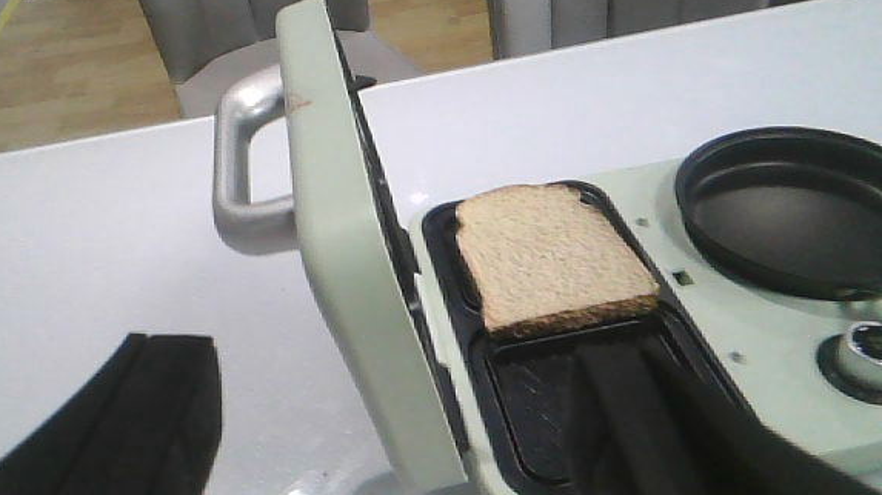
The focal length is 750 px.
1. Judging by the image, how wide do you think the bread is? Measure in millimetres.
100
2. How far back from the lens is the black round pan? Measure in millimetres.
525
